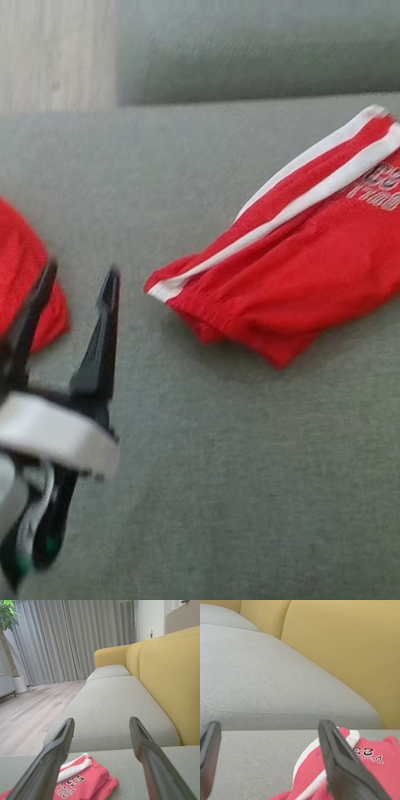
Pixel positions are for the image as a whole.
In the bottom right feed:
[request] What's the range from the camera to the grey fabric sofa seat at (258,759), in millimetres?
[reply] 350
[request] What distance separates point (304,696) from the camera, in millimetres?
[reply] 703
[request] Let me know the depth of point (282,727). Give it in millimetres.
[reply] 615
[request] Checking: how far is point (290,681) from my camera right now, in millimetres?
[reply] 746
